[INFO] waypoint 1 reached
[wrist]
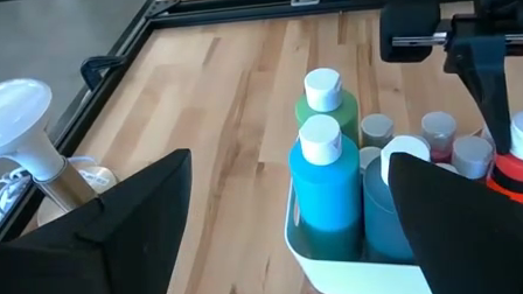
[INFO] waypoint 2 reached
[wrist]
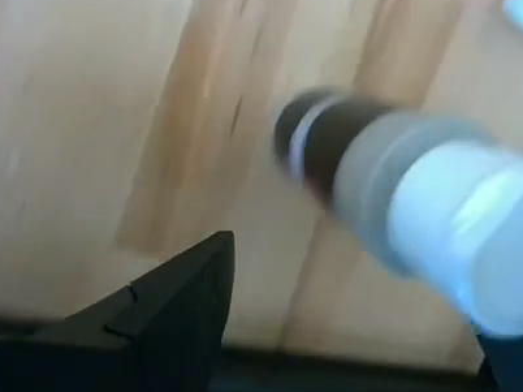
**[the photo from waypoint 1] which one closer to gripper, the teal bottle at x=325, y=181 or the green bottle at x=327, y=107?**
The teal bottle.

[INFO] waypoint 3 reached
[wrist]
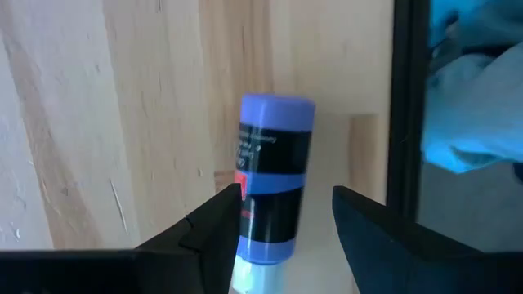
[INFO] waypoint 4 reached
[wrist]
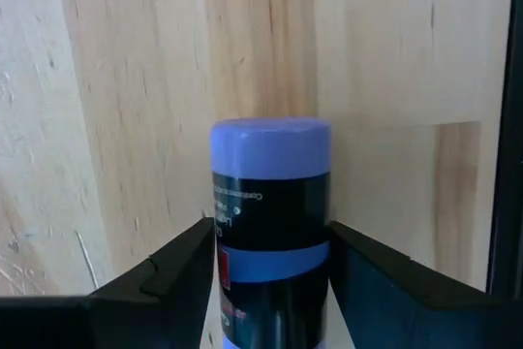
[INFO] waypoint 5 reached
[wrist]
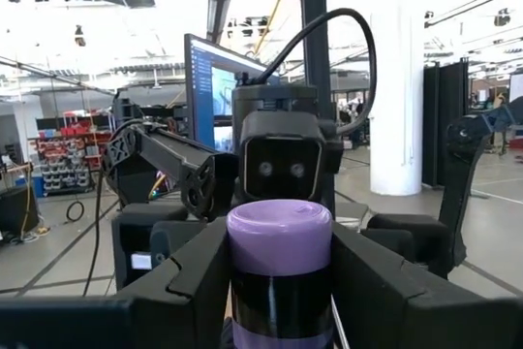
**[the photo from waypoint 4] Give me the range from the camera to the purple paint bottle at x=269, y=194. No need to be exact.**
Around 80 mm.

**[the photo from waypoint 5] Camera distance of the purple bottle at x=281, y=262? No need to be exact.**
Around 88 mm.

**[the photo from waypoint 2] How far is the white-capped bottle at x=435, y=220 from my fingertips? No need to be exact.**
Around 49 mm.

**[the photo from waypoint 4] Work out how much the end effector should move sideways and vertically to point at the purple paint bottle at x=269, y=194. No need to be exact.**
Left 3 mm and up 24 mm.

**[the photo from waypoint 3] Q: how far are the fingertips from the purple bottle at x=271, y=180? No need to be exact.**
Around 10 mm.

